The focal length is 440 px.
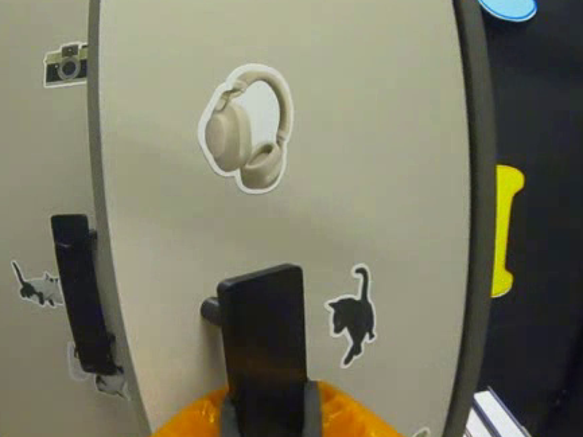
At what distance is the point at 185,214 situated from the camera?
0.107 meters

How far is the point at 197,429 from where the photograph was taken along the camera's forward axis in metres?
0.096

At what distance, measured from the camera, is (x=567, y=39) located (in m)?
0.548

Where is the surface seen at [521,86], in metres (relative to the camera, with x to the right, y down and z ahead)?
(0.358, -0.224, 0.567)

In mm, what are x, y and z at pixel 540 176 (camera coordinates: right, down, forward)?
(390, -68, 590)

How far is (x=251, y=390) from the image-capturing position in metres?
0.106

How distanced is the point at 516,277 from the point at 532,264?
0.037 meters

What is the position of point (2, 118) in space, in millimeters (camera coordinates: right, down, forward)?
(-152, -58, 184)

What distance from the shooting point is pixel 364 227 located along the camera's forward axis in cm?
13.8

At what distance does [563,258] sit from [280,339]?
678 millimetres

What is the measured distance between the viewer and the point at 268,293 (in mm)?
108

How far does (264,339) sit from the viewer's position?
0.354ft

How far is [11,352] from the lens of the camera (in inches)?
7.96

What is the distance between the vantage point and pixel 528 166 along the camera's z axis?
1.930 feet

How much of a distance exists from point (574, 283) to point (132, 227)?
74.7 cm
